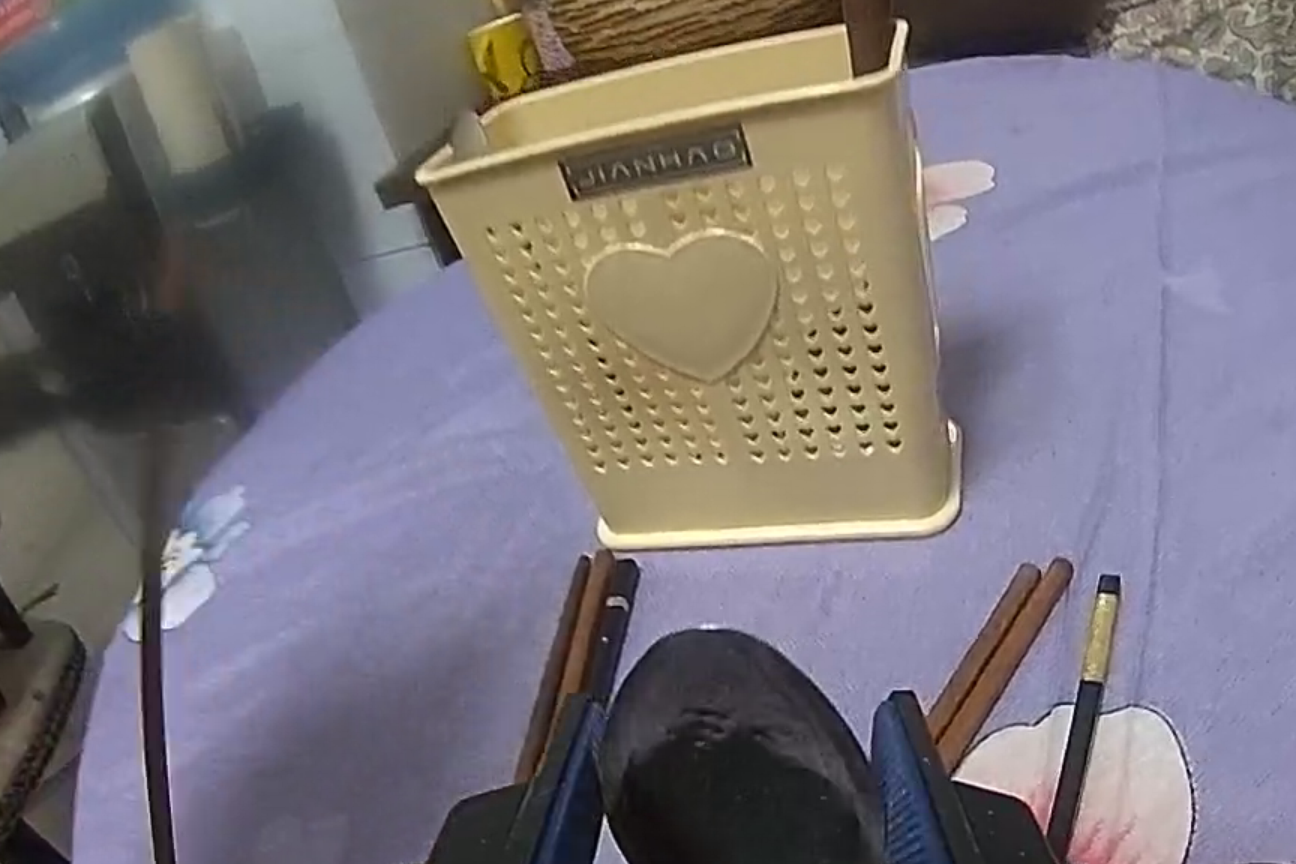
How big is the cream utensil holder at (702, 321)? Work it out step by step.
Real size: about 16.6 cm
Edge pixels: (657, 64), (718, 543)
Size in the image = sqrt((718 - 657)^2 + (543 - 64)^2) = 483 px
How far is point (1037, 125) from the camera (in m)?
0.541
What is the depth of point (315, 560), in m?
0.384
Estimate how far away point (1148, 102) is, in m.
0.526
